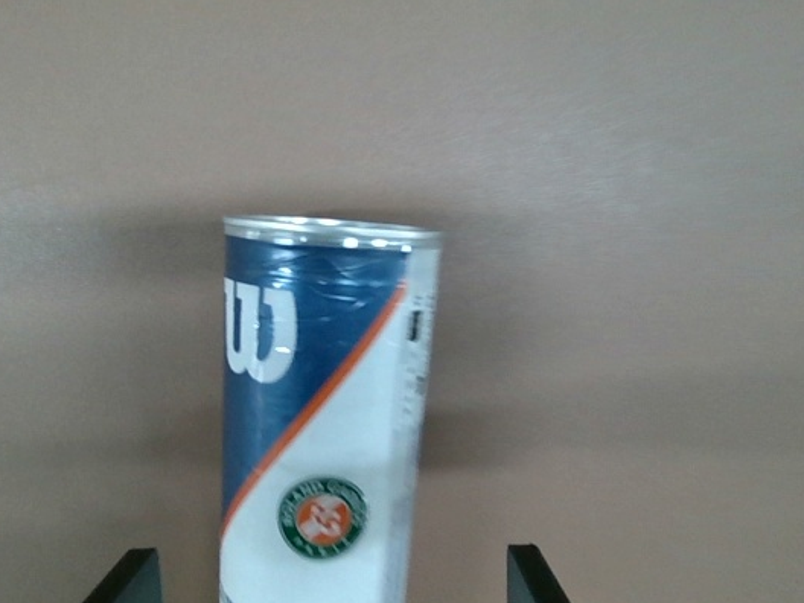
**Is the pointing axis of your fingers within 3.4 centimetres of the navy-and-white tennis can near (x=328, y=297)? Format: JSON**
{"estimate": false}

